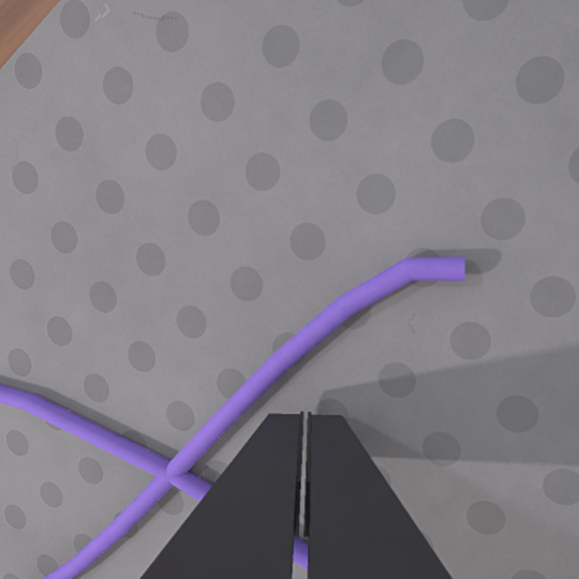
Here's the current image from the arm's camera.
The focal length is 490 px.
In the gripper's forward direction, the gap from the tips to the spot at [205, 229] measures 1.6cm.
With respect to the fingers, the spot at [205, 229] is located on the left.
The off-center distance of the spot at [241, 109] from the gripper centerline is 1.4cm to the left.
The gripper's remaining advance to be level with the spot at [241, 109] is 1.5cm.
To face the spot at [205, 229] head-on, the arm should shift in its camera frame up.
